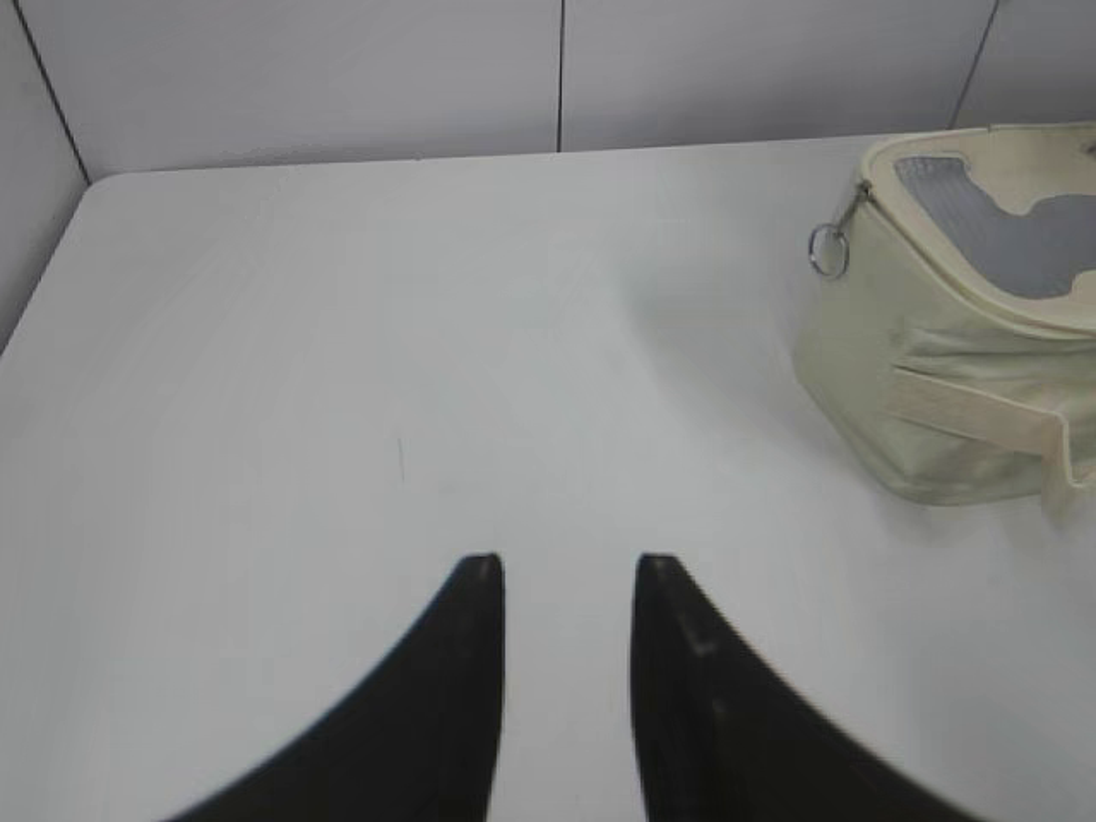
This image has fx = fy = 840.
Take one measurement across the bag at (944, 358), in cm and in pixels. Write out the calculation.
Actual span ≈ 18.8 cm
Edges: (944, 132), (944, 504)
Span in the image = 504 - 132 = 372 px
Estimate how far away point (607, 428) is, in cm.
47.4
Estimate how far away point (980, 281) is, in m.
0.357
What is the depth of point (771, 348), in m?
0.526
